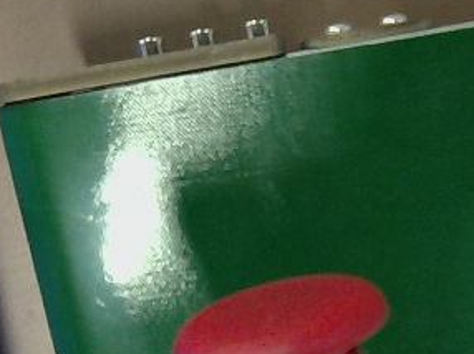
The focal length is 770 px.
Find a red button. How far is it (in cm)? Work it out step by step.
Pixel: (287, 333)
Endpoints: (175, 353), (386, 318)
Apparent size = √((386 - 175)² + (353 - 318)²) = 214 px
True size ≈ 4.4 cm
Distance from the camera = focal length × true size / apparent size = 770 × 4.4 / 214 = 15.8 cm
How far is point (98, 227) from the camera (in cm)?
20.2
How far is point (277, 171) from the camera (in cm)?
19.9
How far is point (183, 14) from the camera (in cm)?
25.6
